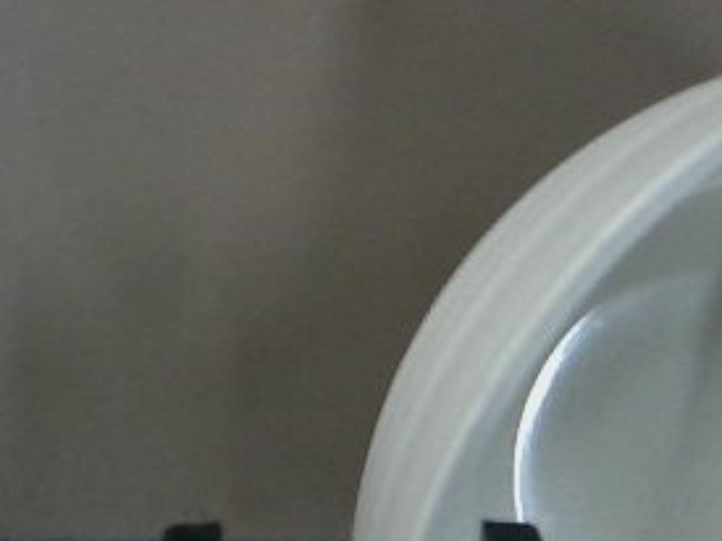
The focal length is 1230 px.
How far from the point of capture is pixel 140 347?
7.99 inches

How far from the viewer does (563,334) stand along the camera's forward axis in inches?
8.04

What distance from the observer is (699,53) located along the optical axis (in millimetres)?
211

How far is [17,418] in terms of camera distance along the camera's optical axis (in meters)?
0.20

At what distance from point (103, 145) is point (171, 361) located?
3.8 cm

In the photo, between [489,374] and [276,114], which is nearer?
[489,374]

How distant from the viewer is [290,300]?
8.12 inches

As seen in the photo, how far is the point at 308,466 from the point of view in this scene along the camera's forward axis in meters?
0.21

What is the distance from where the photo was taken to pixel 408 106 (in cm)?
20.3

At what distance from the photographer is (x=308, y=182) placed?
20.3 centimetres

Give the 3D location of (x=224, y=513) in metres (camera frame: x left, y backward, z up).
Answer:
(0.024, -0.214, -0.041)

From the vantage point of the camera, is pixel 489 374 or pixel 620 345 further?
pixel 620 345

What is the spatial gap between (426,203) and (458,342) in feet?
0.11

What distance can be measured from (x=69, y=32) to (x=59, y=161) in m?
0.02

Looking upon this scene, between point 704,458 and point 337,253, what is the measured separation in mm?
69

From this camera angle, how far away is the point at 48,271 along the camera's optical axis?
196mm

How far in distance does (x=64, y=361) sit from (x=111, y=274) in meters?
0.02

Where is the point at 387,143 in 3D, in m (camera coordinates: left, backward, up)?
(-0.004, -0.204, 0.021)

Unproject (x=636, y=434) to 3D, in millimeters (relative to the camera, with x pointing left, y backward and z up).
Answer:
(-45, -210, -27)

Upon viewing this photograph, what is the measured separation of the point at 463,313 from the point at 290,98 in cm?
4.5
